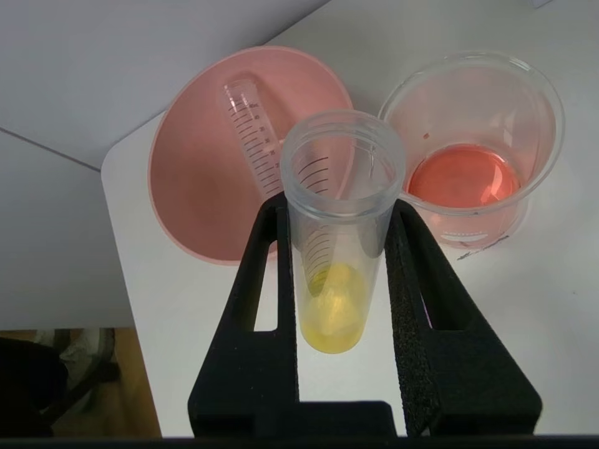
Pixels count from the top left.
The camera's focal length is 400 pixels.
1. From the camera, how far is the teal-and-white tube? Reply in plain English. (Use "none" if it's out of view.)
none
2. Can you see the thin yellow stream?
No.
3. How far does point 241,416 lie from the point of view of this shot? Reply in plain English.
The z-distance from the camera to point 241,416 is 6.5 cm.
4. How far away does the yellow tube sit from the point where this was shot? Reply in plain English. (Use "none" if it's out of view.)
The yellow tube is at a depth of 10.9 cm.
